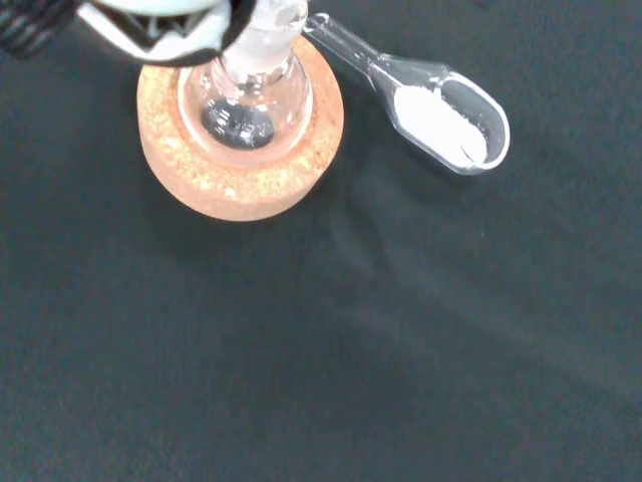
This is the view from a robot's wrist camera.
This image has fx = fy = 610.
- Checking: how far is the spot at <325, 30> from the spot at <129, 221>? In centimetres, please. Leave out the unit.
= 11.9
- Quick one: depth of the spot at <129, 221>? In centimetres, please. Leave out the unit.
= 24.2
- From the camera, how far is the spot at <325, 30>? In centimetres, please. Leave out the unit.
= 27.3
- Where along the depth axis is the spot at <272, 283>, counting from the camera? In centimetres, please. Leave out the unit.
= 25.1
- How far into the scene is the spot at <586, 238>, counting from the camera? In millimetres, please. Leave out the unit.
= 297
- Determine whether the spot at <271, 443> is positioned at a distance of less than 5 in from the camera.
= No
